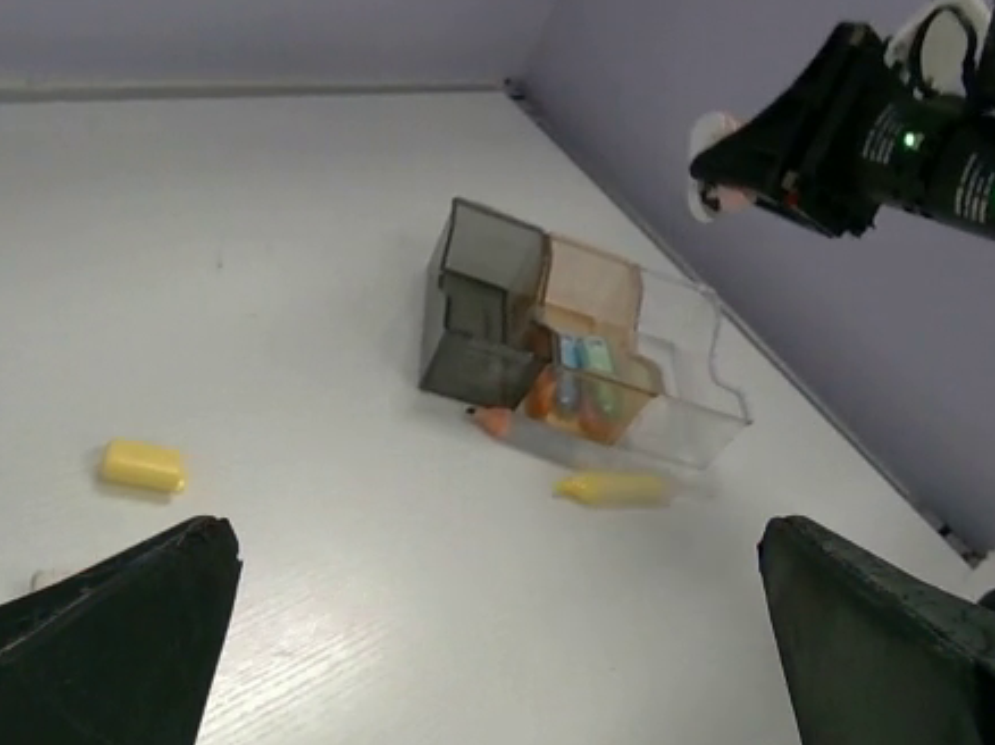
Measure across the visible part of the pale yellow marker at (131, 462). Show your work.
Physical size ≈ 4.2 cm
Edges: (102, 457), (184, 473)
Size in the image = sqrt((184 - 102)^2 + (473 - 457)^2) = 84 px
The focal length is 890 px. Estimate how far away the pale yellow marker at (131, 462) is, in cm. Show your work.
Depth = focal length * physical size / size in the image = 890 * 4.2 / 84 = 44.5 cm
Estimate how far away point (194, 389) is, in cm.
54.3
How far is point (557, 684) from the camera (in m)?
0.517
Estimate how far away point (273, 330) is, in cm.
60.3
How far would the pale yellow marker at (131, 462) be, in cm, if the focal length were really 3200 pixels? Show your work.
Depth = focal length * physical size / size in the image = 3200 * 4.2 / 84 = 160.0 cm
